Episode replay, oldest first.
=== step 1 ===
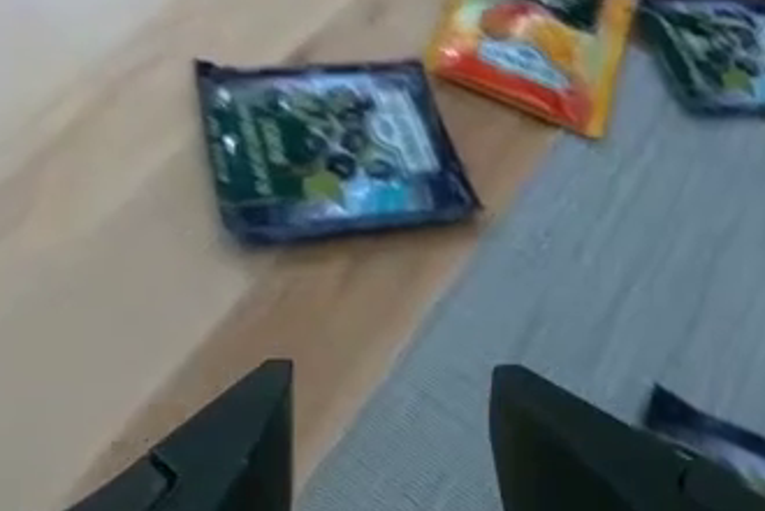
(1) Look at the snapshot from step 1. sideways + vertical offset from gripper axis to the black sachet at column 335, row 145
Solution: 1.2 centimetres left, 1.5 centimetres up
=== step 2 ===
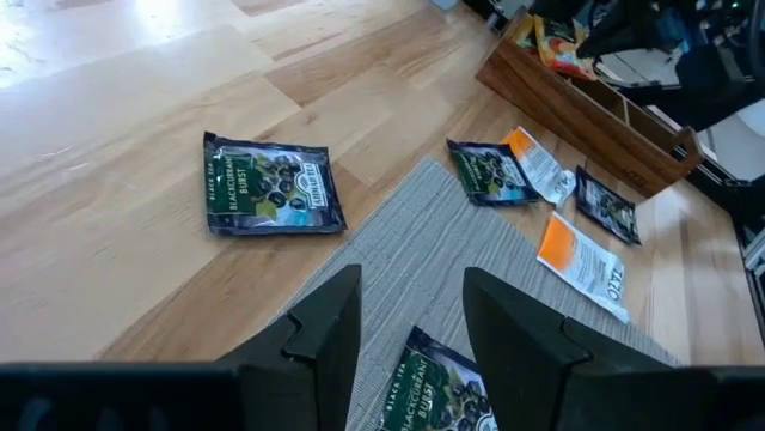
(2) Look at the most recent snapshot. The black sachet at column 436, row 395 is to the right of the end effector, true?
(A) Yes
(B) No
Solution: (A)
